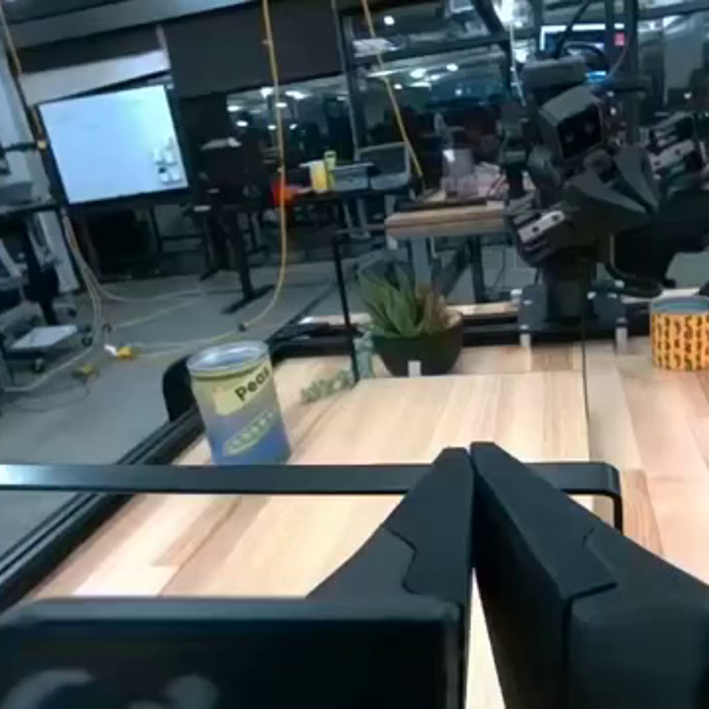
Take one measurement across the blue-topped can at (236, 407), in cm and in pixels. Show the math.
Real size ≈ 6.3 cm
Endpoints: (202, 415), (277, 398)
Apparent size = sqrt((277 - 202)^2 + (415 - 398)^2) = 77 px
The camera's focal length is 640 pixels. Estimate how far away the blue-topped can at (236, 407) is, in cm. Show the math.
Depth = focal length * real size / apparent size = 640 * 6.3 / 77 = 52.4 cm
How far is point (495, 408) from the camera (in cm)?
48.5
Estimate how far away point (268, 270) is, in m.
4.558
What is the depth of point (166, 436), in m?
0.613
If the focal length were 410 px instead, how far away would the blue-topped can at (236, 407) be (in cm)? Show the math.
Depth = focal length * real size / apparent size = 410 * 6.3 / 77 = 33.5 cm
